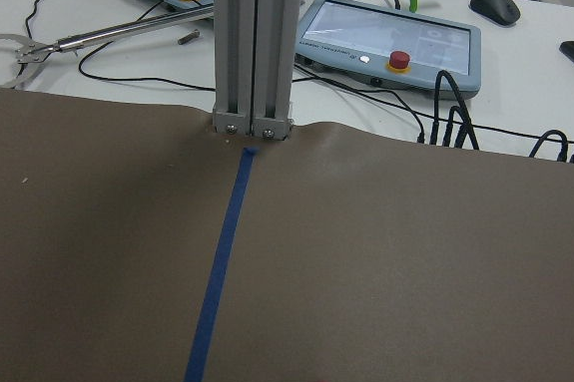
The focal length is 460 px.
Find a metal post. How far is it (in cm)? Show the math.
Location: (253, 34)
Opposite edges: (215, 36), (294, 36)
Apparent size = 294 - 215 = 79 px
Real size ≈ 6.1 cm
Distance = focal length * real size / apparent size = 460 * 6.1 / 79 = 35.5 cm
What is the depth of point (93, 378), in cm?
26.0
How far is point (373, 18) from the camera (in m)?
0.803
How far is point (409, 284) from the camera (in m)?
0.333
